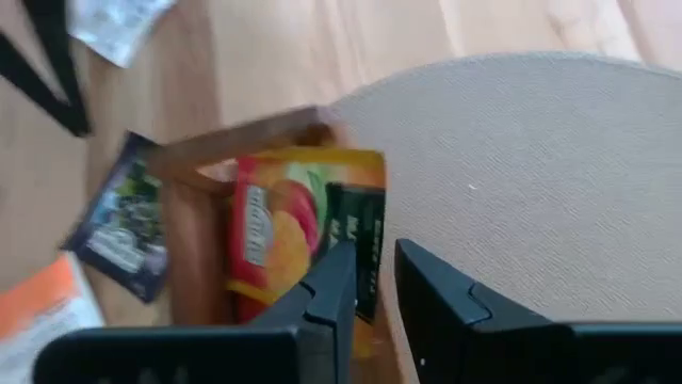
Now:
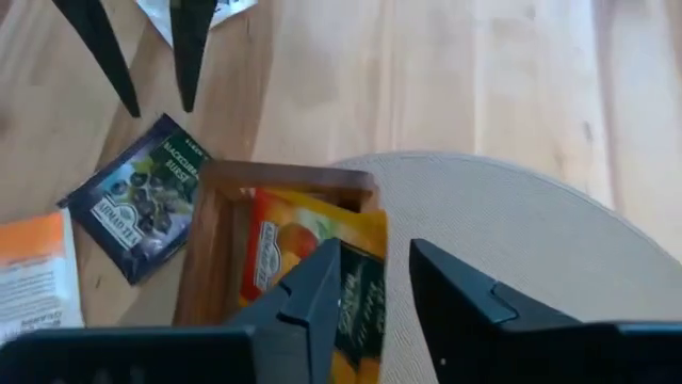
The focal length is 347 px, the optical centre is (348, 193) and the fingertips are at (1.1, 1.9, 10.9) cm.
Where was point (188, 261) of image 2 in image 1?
[172, 263]
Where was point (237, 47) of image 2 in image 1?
[177, 40]
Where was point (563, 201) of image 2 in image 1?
[574, 71]
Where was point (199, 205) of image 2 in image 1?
[165, 203]
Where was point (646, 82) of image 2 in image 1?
out of view
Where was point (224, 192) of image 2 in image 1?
[187, 181]
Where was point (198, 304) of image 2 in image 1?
[193, 302]
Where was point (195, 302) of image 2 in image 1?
[188, 300]
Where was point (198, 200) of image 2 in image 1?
[163, 198]
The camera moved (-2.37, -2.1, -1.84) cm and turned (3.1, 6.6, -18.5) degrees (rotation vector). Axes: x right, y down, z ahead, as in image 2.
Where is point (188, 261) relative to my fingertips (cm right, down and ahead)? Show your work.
In image 1: (172, 263)
Lens distortion: small
Corrected for the turn = (172, 263) rotated by (-3.1, -6.6, 18.5) degrees = (99, 217)
Shift in x = 99 - 188 = -89 px
Pixels from centre = 99 - 348 = -249 px
Depth = (focal length * move right - pixels from centre * move ahead) / shift = (347 * (-2.37) - (-249) * (-1.84)) / (-89) = (-822.39 - 458.16) / (-89) = -1280.55 / (-89) = 14.4 cm
Right of the camera = (x - centre x) * depth / focal length = (188 - 348) * 14.4 / 347 = -6.6 cm
Down from the camera = (y - centre y) * depth / focal length = (261 - 193) * 14.4 / 347 = 2.8 cm
From the fingertips = (right, down, depth) - fingertips = (-6.6, 2.8, 14.4) - (1.1, 1.9, 10.9) = (-7.7, 0.9, 3.5) cm
Is that point where the fingertips would close? no
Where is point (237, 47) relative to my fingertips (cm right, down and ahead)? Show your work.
In image 1: (177, 40)
Lens distortion: small
Corrected for the turn = (177, 40) rotated by (-3.1, -6.6, 18.5) degrees = (188, 0)
Shift in x = 188 - 237 = -49 px
Pixels from centre = 188 - 348 = -160 px
Depth = (focal length * move right - pixels from centre * move ahead) / shift = (347 * (-2.37) - (-160) * (-1.84)) / (-49) = (-822.39 - 294.4) / (-49) = -1116.79 / (-49) = 22.8 cm
Right of the camera = (x - centre x) * depth / focal length = (237 - 348) * 22.8 / 347 = -7.3 cm
Down from the camera = (y - centre y) * depth / focal length = (47 - 193) * 22.8 / 347 = -9.6 cm
From the fingertips = (right, down, depth) - fingertips = (-7.3, -9.6, 22.8) - (1.1, 1.9, 10.9) = (-8.4, -11.5, 11.9) cm
Is that point where the fingertips would close? no
